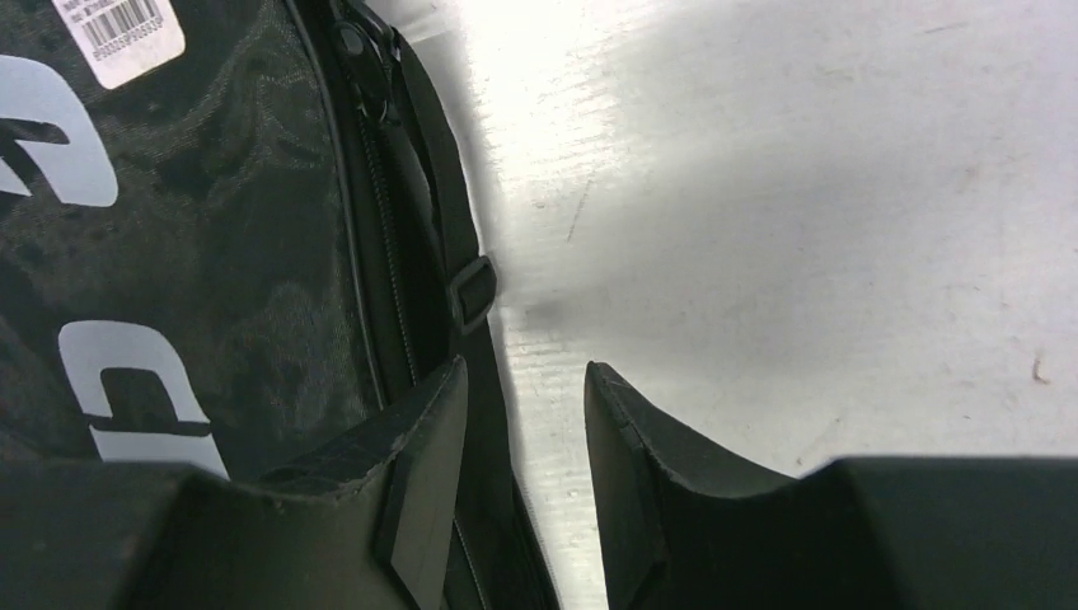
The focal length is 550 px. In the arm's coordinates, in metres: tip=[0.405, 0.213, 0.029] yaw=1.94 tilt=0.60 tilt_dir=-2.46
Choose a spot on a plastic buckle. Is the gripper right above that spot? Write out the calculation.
Plastic buckle: at (465, 323)
Spot straight below the gripper: (539, 341)
Offset right in the picture ~ -0.018 m
Offset up in the picture ~ 0.010 m
Picture right, in the arm's axes = (cos(yaw), sin(yaw)) = (cos(1.94), sin(1.94)) = (-0.361, 0.933)
Picture up, in the arm's axes = (-sin(yaw), cos(yaw)) = (-0.933, -0.361)
Move = offset right * picture right + offset up * picture up = -0.018 * (-0.361, 0.933) + 0.010 * (-0.933, -0.361) = (-0.003, -0.020) m
New position = tip + move = (0.405, 0.213) + (-0.003, -0.020) = (0.402, 0.193) m
Length of the move = sqrt((-0.003)**2 + (-0.020)**2) = 0.02022 m
Lined up (within 0.02 m)? 0.02022 >= 0.02, so no
